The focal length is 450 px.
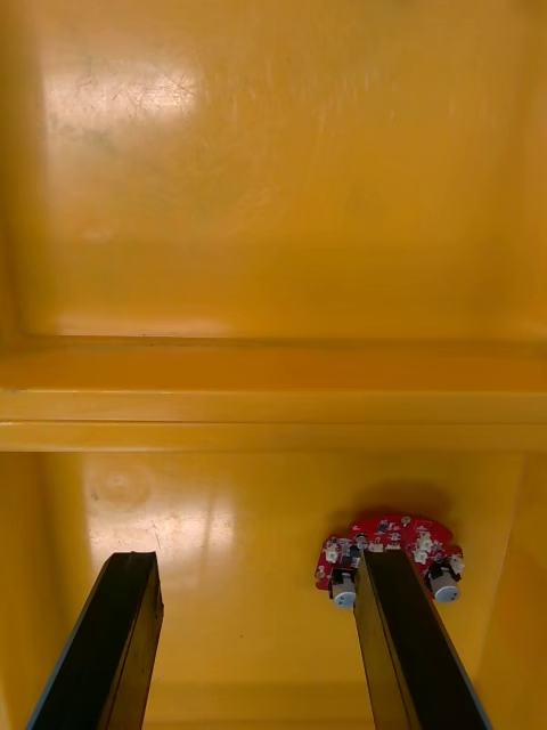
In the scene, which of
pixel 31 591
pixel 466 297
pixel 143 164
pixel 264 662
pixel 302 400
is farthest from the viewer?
pixel 264 662

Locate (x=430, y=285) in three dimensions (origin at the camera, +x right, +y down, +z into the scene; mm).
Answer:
(92, -37, 244)

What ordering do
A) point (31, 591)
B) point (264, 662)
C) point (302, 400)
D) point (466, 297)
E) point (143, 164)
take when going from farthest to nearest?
1. point (264, 662)
2. point (31, 591)
3. point (466, 297)
4. point (143, 164)
5. point (302, 400)

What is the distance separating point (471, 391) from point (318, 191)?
0.123m

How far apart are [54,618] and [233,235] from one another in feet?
0.903

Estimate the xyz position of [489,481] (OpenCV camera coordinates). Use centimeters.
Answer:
(14.3, 8.1, 28.0)

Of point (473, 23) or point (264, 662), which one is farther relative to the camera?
point (264, 662)

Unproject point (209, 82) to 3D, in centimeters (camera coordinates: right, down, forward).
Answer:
(-2.6, -13.0, 21.3)

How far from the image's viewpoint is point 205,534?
0.947 ft

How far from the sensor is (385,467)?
0.904 feet

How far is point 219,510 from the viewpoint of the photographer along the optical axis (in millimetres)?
283

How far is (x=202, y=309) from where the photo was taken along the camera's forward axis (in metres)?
0.246

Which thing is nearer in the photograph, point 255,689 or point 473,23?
point 473,23

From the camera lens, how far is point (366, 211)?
23.2 centimetres

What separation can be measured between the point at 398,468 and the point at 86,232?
0.225 meters

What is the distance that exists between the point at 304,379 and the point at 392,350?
6.5cm

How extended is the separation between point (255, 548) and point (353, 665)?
0.129 meters

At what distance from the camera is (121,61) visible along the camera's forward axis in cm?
20.9

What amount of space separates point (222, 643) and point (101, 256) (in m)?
0.277

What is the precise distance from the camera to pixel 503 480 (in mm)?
281

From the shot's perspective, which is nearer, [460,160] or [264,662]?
[460,160]

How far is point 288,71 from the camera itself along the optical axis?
0.695ft

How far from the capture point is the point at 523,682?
0.948 ft
